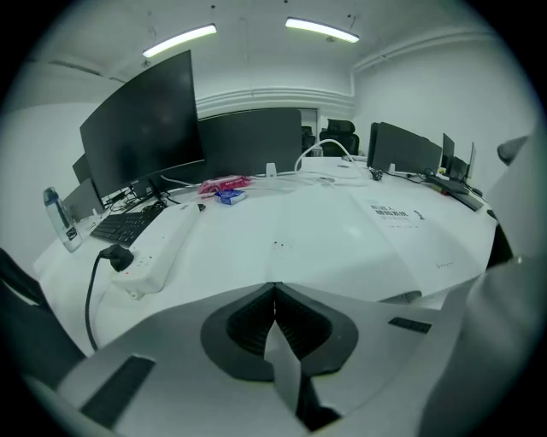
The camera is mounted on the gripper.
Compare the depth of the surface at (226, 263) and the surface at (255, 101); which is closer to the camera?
The surface at (226, 263)
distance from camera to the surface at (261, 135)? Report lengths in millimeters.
420 millimetres
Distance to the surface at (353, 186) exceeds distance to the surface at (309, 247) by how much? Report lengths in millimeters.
208 millimetres
